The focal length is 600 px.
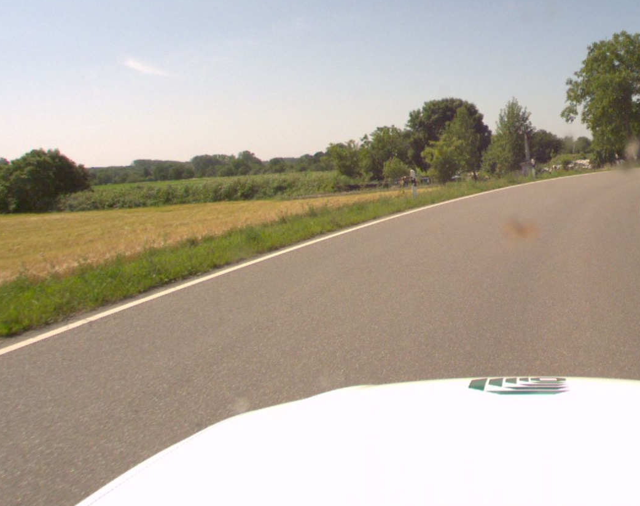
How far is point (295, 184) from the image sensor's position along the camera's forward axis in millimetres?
70730

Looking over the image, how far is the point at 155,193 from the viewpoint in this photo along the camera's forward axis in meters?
75.2

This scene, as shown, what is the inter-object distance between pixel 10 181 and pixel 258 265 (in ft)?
247

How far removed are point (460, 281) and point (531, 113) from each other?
1358 inches

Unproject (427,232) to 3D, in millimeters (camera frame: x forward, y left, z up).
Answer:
(11316, -2026, 319)

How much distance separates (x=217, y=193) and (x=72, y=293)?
210 ft

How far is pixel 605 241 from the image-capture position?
9.29 meters

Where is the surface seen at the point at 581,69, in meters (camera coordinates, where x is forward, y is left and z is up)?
(46.49, -22.07, 15.19)

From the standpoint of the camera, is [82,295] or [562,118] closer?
[82,295]

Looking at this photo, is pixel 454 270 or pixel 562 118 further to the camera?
pixel 562 118

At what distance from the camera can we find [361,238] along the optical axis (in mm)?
11085

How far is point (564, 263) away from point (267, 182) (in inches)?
2562

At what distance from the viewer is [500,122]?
3954cm

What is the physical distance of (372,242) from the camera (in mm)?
10475

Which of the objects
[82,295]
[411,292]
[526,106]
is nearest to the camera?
[411,292]

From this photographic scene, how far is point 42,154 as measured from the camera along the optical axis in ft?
278

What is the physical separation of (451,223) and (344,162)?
63860 millimetres

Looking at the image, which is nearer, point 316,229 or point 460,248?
point 460,248

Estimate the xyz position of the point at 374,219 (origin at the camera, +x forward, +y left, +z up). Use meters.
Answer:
(13.88, -1.27, 0.72)

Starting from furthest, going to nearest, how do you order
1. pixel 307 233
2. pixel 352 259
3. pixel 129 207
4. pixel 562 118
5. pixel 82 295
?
pixel 129 207 → pixel 562 118 → pixel 307 233 → pixel 352 259 → pixel 82 295

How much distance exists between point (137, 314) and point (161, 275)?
157 cm

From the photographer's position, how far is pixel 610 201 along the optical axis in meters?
16.0

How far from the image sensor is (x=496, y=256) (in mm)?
8502
